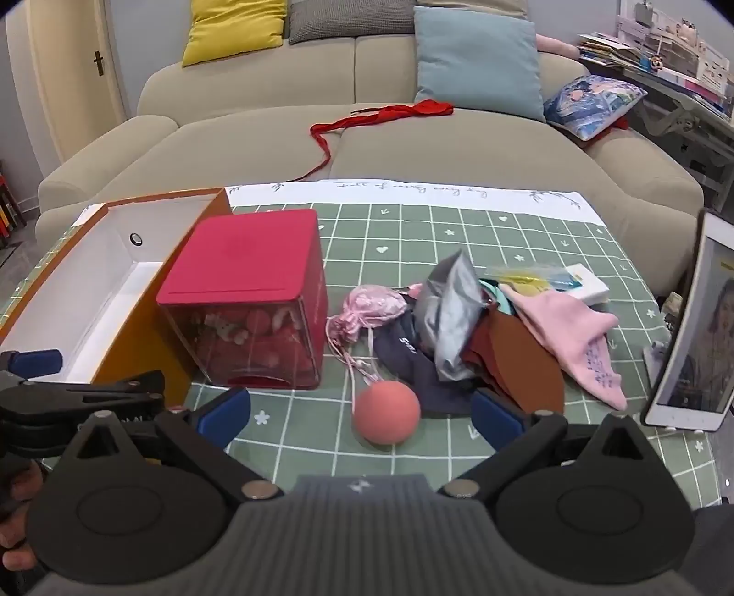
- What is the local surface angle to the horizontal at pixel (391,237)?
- Around 0°.
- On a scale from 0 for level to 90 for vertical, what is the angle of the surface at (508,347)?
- Around 25°.
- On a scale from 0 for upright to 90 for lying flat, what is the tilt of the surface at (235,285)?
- Around 89°.
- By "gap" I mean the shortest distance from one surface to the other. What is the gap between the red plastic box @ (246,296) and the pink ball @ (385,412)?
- Around 1.8 inches.
